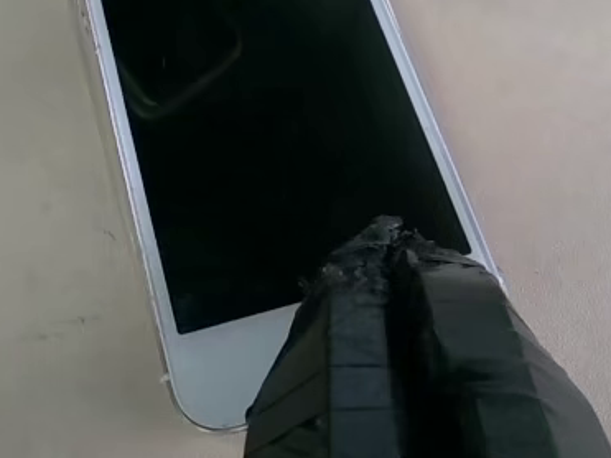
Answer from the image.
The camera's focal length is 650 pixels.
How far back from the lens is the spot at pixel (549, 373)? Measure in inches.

2.5 inches.

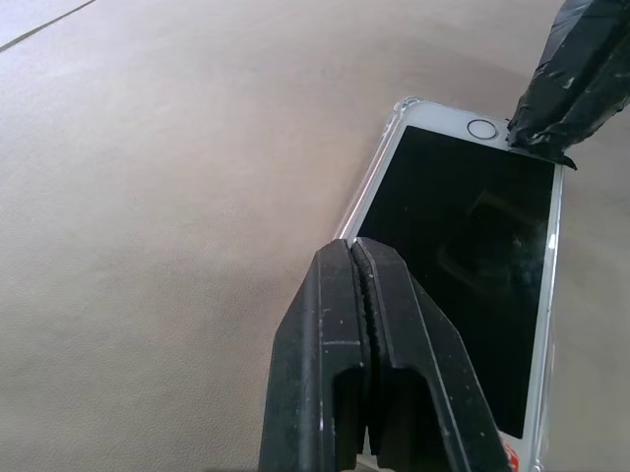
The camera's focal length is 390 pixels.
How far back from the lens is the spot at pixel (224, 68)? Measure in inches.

6.0 inches.

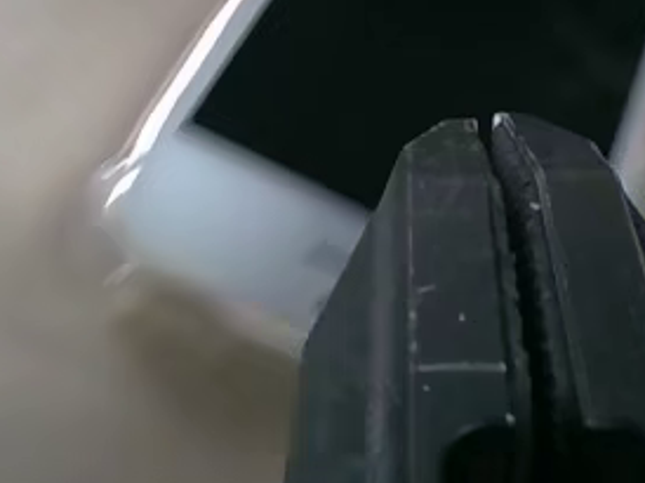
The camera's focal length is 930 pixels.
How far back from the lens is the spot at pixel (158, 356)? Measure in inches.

4.2 inches.

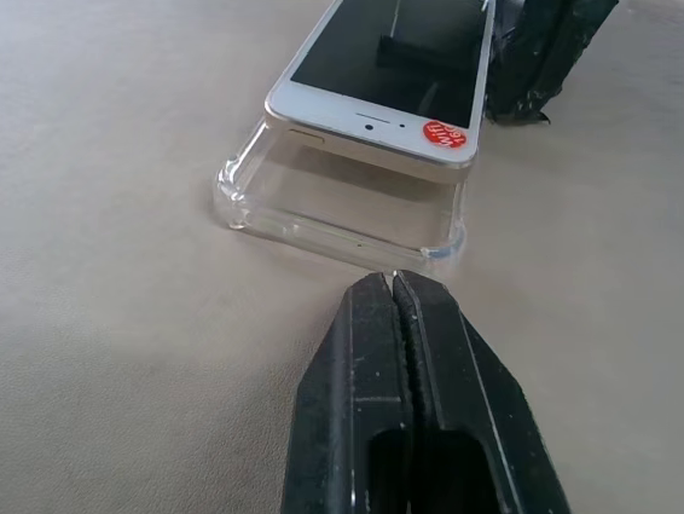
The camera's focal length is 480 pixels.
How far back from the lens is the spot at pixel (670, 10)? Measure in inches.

9.3 inches.

